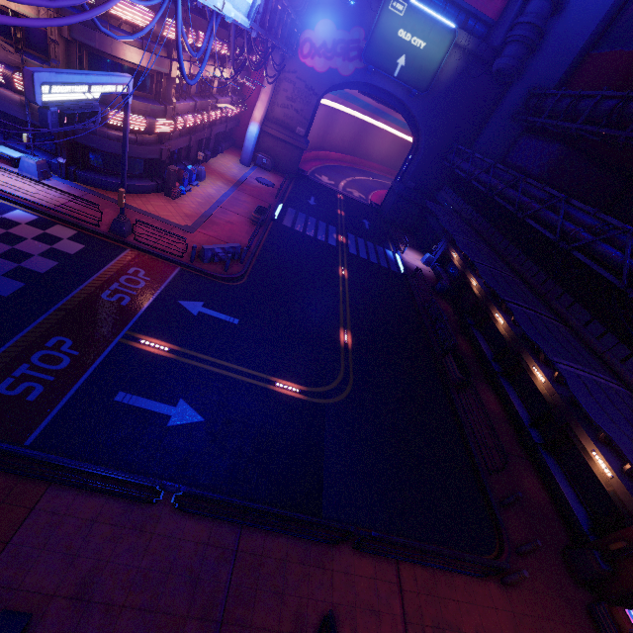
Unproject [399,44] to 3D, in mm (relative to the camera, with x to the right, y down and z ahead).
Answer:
(7934, -26178, 30406)

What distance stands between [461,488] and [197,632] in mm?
10704

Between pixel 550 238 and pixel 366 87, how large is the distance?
27.1m

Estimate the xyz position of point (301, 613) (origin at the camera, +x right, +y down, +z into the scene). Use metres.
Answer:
(-0.39, 7.53, 8.02)

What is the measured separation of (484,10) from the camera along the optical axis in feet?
101

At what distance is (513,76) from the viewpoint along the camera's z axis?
29.3 m

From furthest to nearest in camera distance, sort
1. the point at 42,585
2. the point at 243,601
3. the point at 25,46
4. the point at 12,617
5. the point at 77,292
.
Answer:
the point at 25,46 → the point at 77,292 → the point at 243,601 → the point at 42,585 → the point at 12,617

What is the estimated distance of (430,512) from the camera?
1183cm

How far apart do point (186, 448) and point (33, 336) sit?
666 centimetres

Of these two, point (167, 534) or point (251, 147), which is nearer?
point (167, 534)

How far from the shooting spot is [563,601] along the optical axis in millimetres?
11031

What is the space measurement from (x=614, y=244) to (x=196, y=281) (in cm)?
2091

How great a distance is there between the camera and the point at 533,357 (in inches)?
713

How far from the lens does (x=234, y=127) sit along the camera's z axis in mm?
37500

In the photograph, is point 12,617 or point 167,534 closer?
point 12,617

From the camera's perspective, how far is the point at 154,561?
7672mm

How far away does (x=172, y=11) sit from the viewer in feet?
53.2

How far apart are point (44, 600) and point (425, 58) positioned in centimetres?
4274

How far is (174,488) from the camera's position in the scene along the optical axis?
899cm

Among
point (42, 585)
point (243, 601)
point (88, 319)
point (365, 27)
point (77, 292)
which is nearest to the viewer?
point (42, 585)

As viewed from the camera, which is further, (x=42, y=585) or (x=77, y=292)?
(x=77, y=292)

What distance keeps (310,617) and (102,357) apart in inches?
404

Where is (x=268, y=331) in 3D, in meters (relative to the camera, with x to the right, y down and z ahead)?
(-2.41, 0.77, 15.88)
